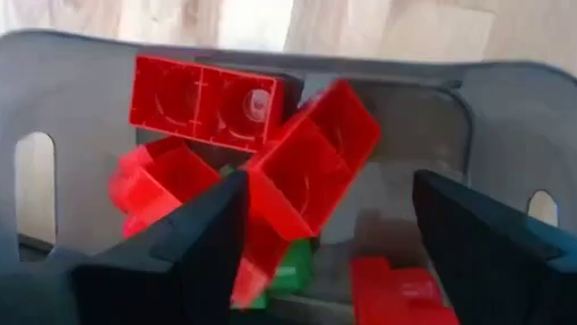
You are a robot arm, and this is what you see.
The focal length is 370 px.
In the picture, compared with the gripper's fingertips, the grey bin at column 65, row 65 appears higher.
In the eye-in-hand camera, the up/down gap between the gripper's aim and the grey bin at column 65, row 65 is 2.6 cm up.
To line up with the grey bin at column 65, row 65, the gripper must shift left.
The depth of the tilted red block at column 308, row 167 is 13.3 cm.
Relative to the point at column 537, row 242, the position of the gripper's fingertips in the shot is higher.
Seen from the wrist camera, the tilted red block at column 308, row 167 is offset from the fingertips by 0.5 cm left.
